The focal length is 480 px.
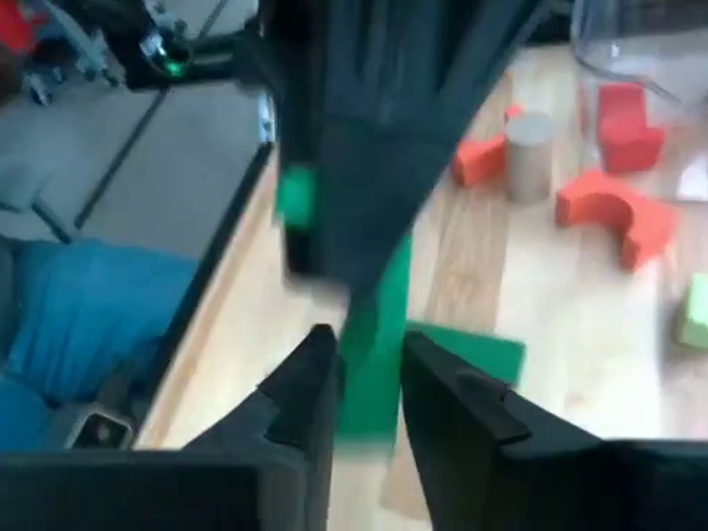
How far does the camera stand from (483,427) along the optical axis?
0.210 feet

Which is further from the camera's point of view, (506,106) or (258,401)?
(506,106)

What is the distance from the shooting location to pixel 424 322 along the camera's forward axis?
30.8 cm

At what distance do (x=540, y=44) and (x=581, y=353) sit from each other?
267 millimetres

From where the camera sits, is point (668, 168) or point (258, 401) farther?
point (668, 168)

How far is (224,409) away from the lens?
31.9 cm

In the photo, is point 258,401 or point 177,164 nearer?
point 258,401

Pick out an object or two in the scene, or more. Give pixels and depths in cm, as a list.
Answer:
- long green bar (370,319): 10.0 cm

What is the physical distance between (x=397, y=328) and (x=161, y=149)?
189.1 cm

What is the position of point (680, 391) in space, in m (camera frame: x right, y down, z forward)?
(0.164, 0.064, 0.249)

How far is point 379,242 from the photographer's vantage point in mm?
97

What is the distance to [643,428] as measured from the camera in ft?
0.804

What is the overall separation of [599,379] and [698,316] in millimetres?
60

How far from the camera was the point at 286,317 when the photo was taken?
341 mm

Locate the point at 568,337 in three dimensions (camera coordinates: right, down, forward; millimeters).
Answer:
(122, 41, 278)

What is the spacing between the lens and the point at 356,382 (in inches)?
3.93

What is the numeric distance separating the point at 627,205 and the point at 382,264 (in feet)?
0.817

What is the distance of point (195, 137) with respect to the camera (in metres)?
1.751
